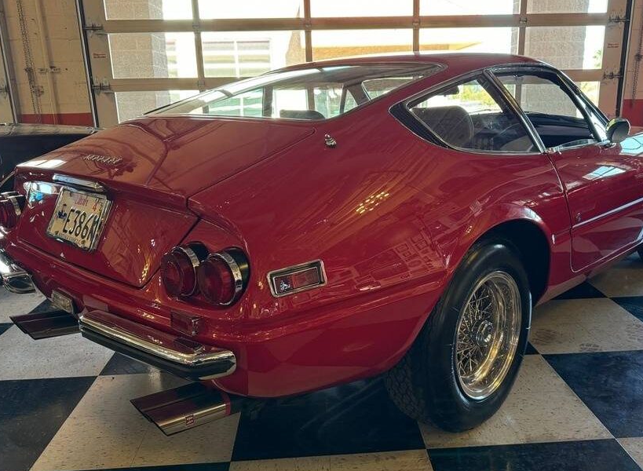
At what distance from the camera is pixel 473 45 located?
6034 millimetres

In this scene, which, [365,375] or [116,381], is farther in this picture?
[116,381]

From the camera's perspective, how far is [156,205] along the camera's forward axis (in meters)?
1.43

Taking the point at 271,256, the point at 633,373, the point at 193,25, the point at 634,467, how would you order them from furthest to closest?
the point at 193,25
the point at 633,373
the point at 634,467
the point at 271,256

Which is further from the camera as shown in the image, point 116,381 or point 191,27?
point 191,27

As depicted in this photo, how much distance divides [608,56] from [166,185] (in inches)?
244

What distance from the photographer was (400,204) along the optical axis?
1417mm

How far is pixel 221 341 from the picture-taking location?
48.1 inches

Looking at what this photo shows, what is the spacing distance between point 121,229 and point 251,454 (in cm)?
81

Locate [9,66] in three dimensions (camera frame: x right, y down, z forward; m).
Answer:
(-3.34, -1.82, 5.84)

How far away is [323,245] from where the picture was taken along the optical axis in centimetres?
128

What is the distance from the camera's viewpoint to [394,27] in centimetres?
590

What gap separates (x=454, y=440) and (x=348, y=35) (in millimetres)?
5146

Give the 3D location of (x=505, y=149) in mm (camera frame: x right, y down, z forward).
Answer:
(682, -317, 1921)

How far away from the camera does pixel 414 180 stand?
1.49m

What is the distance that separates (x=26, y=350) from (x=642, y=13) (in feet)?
22.1

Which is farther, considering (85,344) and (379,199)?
(85,344)

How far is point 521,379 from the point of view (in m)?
2.03

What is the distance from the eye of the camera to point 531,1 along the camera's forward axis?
232 inches

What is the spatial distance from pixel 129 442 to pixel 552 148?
189cm

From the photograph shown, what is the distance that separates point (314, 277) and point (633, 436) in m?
1.24

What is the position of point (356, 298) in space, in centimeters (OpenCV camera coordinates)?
(9, 16, 130)

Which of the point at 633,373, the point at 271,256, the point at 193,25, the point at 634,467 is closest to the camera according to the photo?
the point at 271,256
